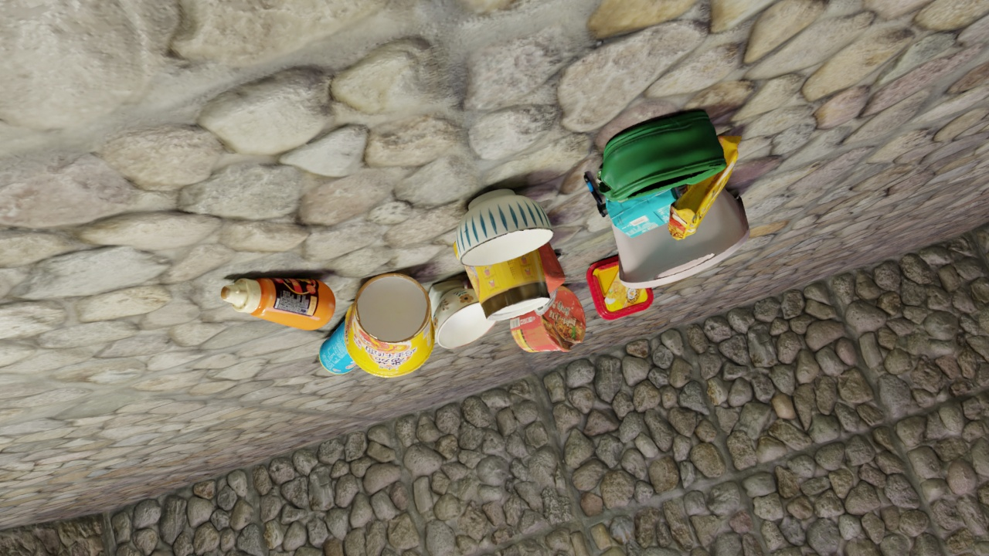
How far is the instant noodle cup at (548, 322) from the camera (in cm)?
147.9
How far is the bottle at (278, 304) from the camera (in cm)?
87.9
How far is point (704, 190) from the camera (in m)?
0.89
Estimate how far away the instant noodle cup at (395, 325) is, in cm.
103.3
